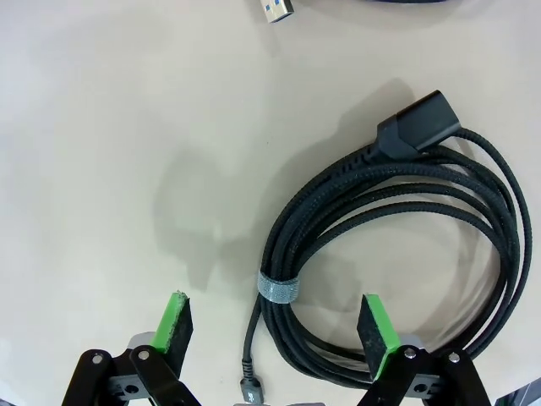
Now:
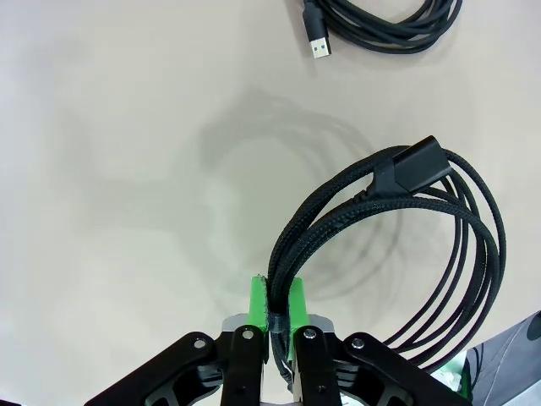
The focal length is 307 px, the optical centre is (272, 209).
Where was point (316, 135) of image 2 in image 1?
[285, 148]
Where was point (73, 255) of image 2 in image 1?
[40, 290]
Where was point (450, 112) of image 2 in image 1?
[507, 98]
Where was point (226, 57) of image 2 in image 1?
[143, 46]
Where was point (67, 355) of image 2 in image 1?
[62, 376]
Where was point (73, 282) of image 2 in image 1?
[47, 315]
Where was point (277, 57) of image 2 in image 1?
[212, 31]
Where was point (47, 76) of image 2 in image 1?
out of view
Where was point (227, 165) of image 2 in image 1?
[164, 198]
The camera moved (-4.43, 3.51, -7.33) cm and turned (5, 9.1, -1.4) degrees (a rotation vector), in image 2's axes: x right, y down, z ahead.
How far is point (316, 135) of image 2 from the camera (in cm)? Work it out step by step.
Match in image 1: (285, 148)
Lens distortion: small
With the camera's turn undone = (285, 148) rotated by (-5, -9.1, 1.4) degrees = (237, 175)
Shift in x = 237 − 316 = -79 px
Pixels from centre = 237 − 272 = -35 px
Depth = (focal length × move right − pixels from centre × move ahead) ÷ shift = (307 × (-4.43) − (-35) × (-7.33)) ÷ (-79) = (-1360.01 − 256.55) ÷ (-79) = -1616.56 ÷ (-79) = 20.5 cm
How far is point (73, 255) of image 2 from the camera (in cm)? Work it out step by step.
Match in image 1: (40, 290)
Lens distortion: too large to triangulate
Depth by eye ≈ 22.6 cm
